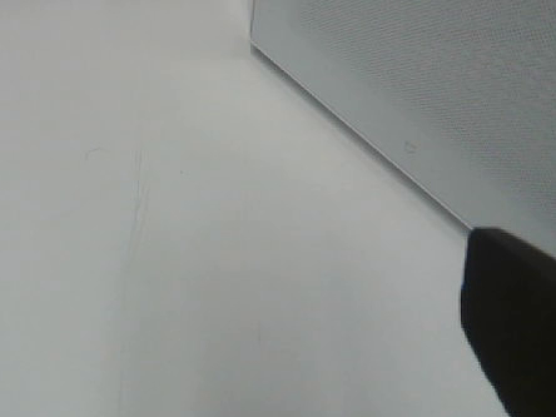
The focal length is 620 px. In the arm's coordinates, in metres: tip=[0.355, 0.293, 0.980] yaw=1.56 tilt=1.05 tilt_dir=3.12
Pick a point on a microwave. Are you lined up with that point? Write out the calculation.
Microwave: at (447, 48)
Spot straight below the gripper: below the picture
Error right in the picture ≈ 0.142 m
Error up in the picture ≈ 0.220 m
Picture right, in the arm's axes = (cos(yaw), sin(yaw)) = (cos(1.56), sin(1.56)) = (0.011, 1.000)
Picture up, in the arm's axes = (-sin(yaw), cos(yaw)) = (-1.000, 0.011)
Move = error right × picture right + error up × picture up = 0.142 × (0.011, 1.000) + 0.220 × (-1.000, 0.011) = (-0.218, 0.144) m
New position = tip + move = (0.355, 0.293) + (-0.218, 0.144) = (0.137, 0.437) m
Length of the move = √((-0.218)² + 0.144²) = 0.261 m
Lined up (within 0.02 m)? 0.261 ≥ 0.02, so no
